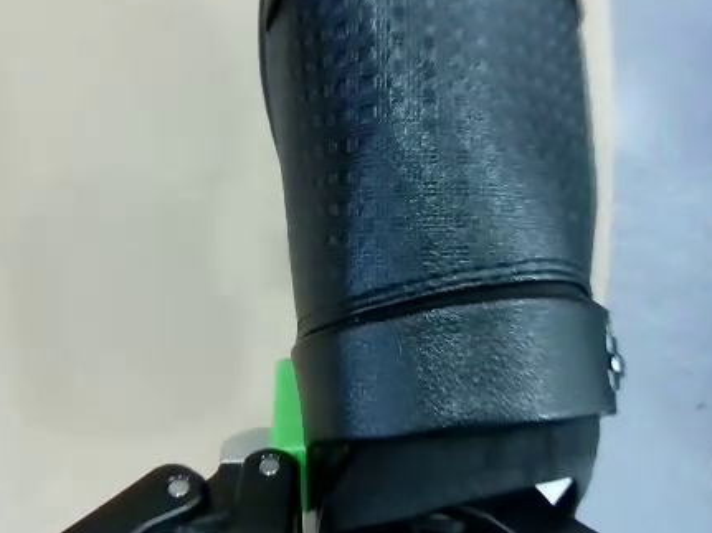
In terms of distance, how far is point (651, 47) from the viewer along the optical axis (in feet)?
3.882

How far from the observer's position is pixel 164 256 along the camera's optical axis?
11.14 inches

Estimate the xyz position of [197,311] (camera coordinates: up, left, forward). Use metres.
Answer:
(-0.023, 0.079, 0.293)

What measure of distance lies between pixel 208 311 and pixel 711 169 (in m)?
1.391

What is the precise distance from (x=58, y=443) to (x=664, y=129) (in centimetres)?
135.1

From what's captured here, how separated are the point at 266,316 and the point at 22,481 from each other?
190mm

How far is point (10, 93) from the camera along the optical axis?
0.249 m

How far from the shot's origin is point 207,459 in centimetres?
31.9

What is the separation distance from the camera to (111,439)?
30.9 cm

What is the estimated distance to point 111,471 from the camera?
1.032ft

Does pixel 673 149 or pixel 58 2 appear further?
pixel 673 149

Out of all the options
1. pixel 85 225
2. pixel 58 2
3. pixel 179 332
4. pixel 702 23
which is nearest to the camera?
pixel 58 2

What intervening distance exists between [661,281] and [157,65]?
1.376 meters

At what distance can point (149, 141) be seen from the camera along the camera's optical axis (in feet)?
0.872

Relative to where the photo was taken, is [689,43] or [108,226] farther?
[689,43]

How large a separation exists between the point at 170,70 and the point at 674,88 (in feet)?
4.284

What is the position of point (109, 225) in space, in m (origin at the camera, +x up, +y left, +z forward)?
(0.019, 0.119, 0.275)

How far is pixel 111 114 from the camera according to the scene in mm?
259

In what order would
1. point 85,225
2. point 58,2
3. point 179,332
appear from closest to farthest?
point 58,2 → point 85,225 → point 179,332

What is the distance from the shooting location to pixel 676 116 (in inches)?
48.63

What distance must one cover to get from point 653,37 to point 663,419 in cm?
98.4

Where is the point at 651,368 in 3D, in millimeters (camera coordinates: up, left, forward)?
(-269, -760, 1406)

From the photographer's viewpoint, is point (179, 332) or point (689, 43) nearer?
point (179, 332)
